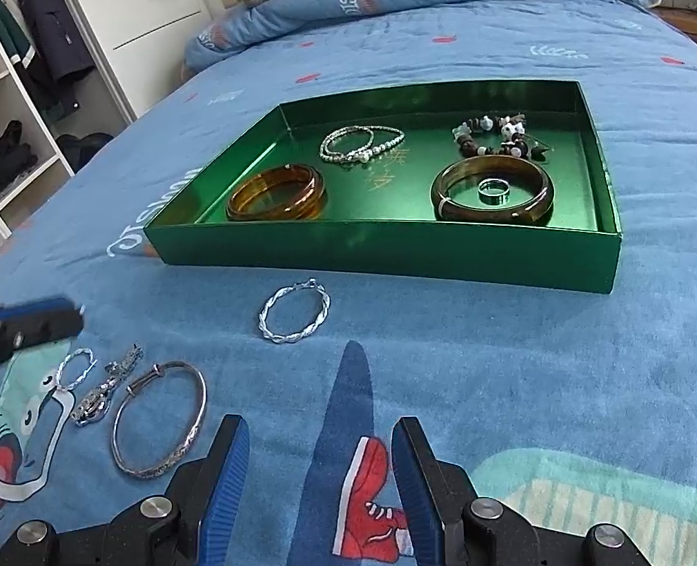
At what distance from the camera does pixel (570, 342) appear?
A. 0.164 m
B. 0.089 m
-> A
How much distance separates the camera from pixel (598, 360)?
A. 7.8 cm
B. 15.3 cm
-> B
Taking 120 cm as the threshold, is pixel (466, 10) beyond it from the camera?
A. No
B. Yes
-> A
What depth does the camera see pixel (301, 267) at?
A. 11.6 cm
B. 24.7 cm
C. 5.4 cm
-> B
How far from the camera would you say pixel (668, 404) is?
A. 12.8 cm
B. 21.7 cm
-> A
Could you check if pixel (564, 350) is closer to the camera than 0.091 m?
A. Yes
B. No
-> B
